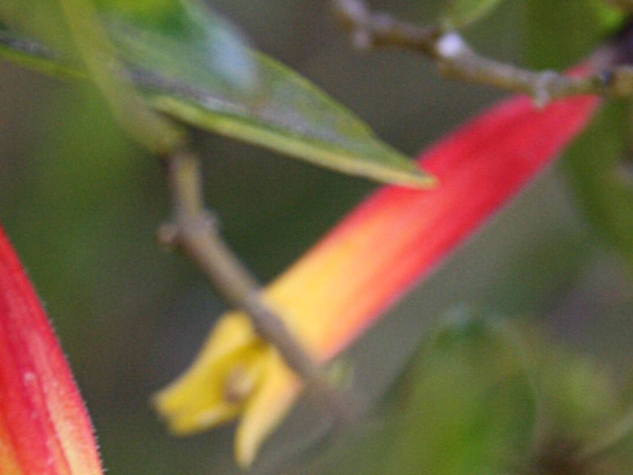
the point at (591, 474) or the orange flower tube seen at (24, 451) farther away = point at (591, 474)
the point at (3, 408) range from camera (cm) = 7
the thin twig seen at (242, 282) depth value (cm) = 8
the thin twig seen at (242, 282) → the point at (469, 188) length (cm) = 1
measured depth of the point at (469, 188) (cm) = 8
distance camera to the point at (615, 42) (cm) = 8
